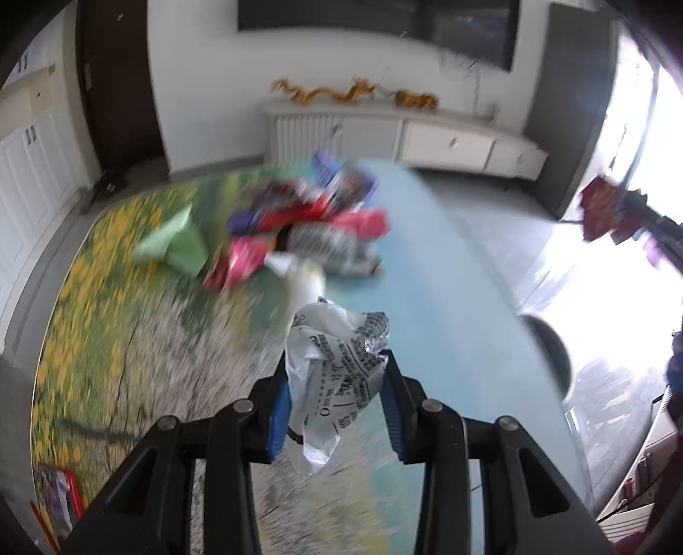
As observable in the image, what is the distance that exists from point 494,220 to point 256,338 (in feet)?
4.553

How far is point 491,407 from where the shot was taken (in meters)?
0.173

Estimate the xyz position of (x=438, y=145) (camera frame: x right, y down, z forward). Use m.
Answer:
(0.519, -0.735, 1.140)

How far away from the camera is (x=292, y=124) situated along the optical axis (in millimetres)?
936

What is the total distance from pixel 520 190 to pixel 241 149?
1921 mm

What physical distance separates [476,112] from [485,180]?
490 mm

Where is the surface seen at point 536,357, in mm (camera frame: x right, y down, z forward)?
(199, 70, 200)

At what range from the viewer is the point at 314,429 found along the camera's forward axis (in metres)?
0.108

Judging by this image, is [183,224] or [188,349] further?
[183,224]

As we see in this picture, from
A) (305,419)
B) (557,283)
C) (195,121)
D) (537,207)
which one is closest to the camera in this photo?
(305,419)

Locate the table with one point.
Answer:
[449, 298]

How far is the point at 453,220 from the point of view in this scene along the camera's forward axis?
32.4 centimetres

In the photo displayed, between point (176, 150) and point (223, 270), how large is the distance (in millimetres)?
1411

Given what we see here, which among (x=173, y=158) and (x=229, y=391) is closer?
(x=229, y=391)

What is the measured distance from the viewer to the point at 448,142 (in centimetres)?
113.5

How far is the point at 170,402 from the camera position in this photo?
162 millimetres

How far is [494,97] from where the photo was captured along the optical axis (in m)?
1.148

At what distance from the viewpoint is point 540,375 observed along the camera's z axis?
188 millimetres
